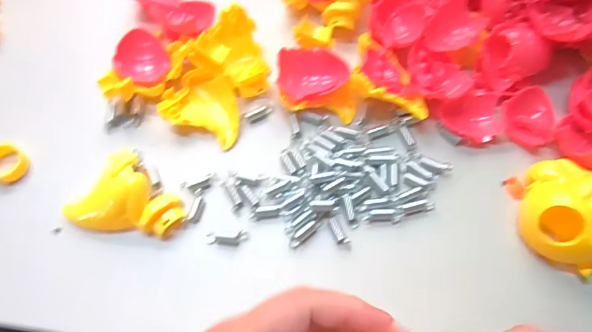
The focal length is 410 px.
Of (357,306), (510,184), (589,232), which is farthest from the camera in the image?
(510,184)

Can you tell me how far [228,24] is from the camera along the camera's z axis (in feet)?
1.01

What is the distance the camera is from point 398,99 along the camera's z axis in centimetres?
28.9

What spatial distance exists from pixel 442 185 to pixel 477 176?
0.03m

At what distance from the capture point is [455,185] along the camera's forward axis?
291 mm

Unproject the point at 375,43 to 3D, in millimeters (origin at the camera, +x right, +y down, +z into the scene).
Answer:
(61, -94, 311)

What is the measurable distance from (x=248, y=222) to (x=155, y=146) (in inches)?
3.57

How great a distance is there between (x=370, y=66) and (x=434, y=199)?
111 millimetres

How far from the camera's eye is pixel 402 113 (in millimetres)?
304

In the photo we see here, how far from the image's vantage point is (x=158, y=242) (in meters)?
0.28

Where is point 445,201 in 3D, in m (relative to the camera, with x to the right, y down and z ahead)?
(0.105, 0.025, 0.285)

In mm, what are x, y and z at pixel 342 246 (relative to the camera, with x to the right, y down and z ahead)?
(31, 54, 273)

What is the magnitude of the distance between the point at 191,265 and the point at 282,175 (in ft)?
0.28

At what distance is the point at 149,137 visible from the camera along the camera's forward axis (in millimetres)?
302

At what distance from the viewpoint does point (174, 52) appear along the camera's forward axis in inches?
11.90

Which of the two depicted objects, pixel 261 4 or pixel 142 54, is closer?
pixel 142 54

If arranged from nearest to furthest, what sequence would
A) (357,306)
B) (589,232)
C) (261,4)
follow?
(357,306), (589,232), (261,4)

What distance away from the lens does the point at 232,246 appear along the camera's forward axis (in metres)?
0.27

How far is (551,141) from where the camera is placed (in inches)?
11.67

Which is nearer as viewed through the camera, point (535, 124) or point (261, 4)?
point (535, 124)

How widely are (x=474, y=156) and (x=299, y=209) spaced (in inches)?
5.35

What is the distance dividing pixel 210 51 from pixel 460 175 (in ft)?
0.67

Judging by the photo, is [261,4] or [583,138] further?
[261,4]
